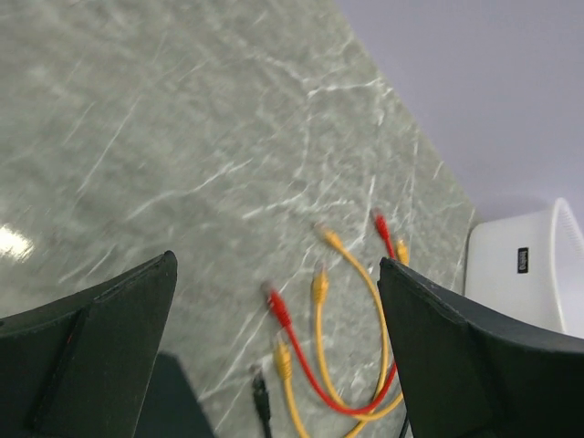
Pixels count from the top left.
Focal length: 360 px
### Check: the spot at pixel 382,249 nearer than 0.2 metres to camera? Write 1 for yes and 0 for no.
0

### Please tell me the depth of the spot at pixel 289,26 as seen from the camera. Roughly is fine.
around 0.40 metres

### The spot at pixel 256,236 is how far from the camera? Roughly is fine.
around 0.33 metres

### Find which of the spot at pixel 154,415 and the spot at pixel 292,68 lies farther from the camera.
the spot at pixel 292,68

### From where this photo was taken, how far away is the spot at pixel 261,39? Roughly is fine.
around 0.37 metres

